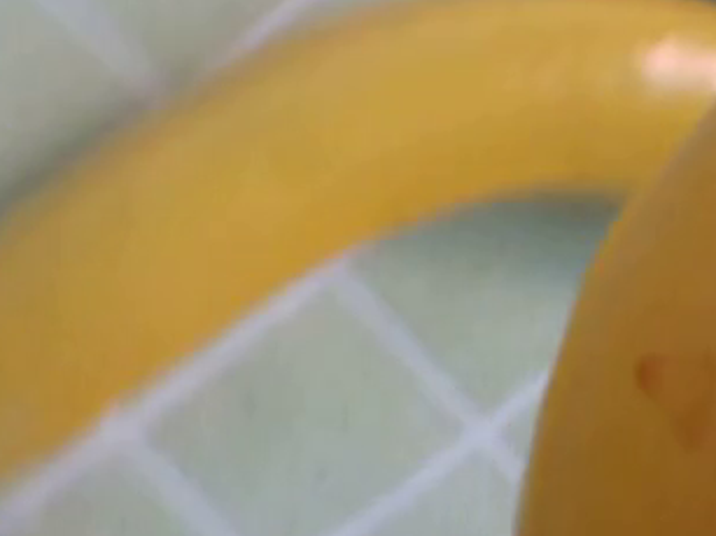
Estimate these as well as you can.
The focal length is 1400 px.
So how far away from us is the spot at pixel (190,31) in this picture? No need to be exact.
10 in
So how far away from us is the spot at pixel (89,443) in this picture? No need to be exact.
10 in
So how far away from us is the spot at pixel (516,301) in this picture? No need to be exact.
10 in
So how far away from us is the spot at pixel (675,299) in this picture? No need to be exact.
3 in
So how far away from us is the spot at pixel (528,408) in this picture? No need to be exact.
10 in
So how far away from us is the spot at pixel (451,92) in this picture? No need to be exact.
8 in
